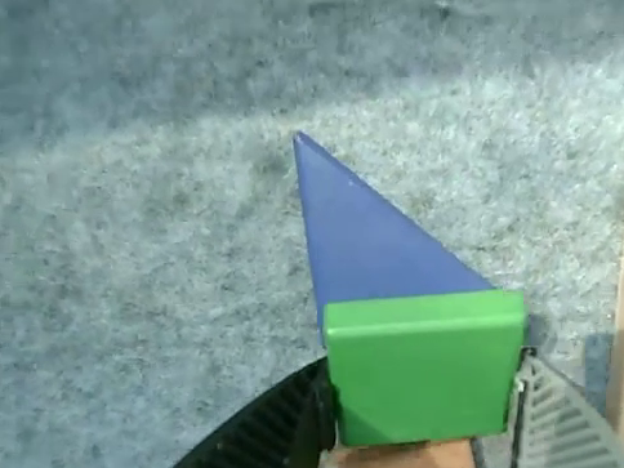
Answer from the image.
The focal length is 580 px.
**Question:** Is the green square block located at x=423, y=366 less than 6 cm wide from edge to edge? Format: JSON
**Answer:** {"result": true}

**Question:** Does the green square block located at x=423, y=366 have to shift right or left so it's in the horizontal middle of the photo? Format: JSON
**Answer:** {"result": "left"}

